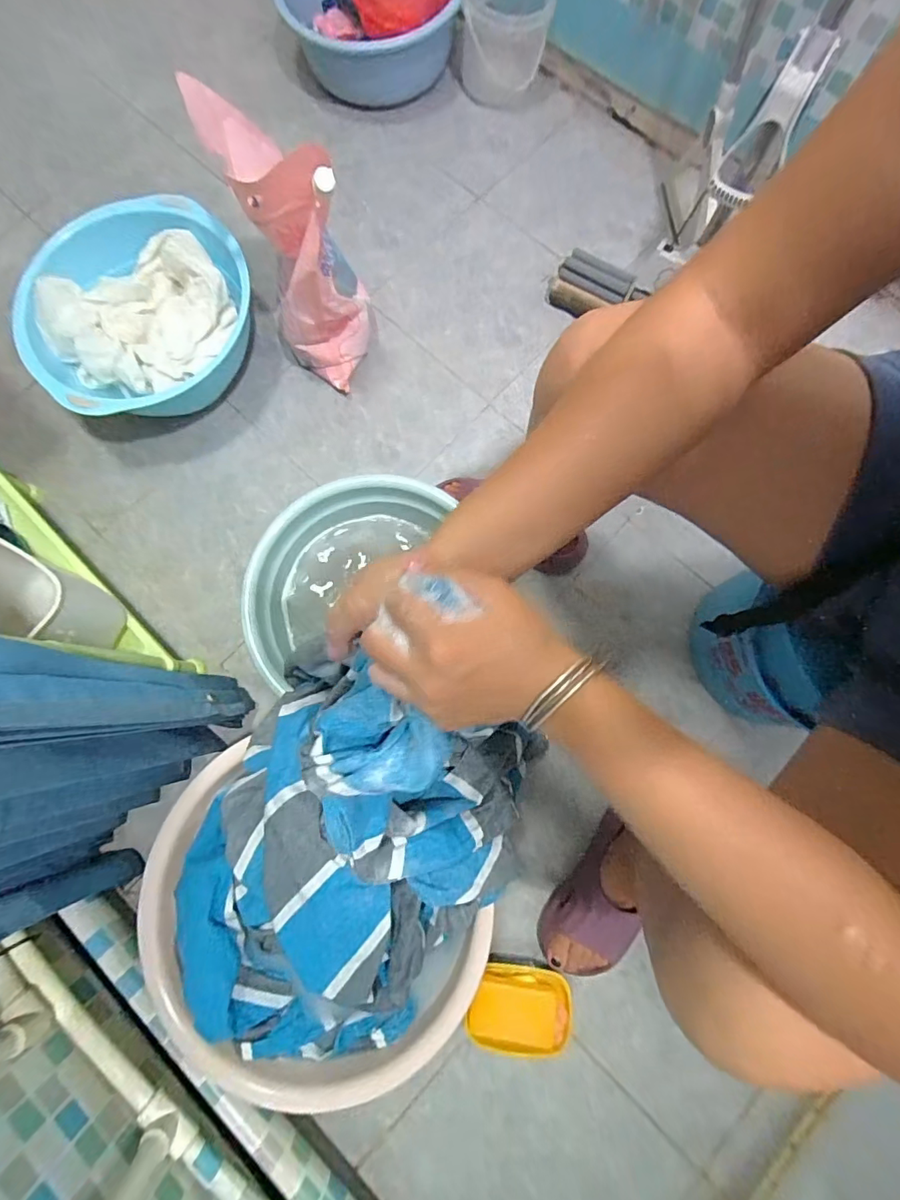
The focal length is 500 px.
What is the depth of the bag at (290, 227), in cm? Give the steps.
Edge pixels: (218, 94), (345, 394)
Actual size ≈ 46.9 cm
Size in pixels = sqrt((345 - 218)^2 + (394 - 94)^2) = 326 px
Distance from the camera = focal length * actual size / size in pixels = 500 * 46.9 / 326 = 71.9 cm
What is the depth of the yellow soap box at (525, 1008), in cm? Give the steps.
Edge pixels: (468, 1009), (573, 1008)
Actual size ≈ 13.0 cm
Size in pixels = sqrt((573 - 468)^2 + (1009 - 1008)^2) = 105 px
Distance from the camera = focal length * actual size / size in pixels = 500 * 13.0 / 105 = 61.9 cm
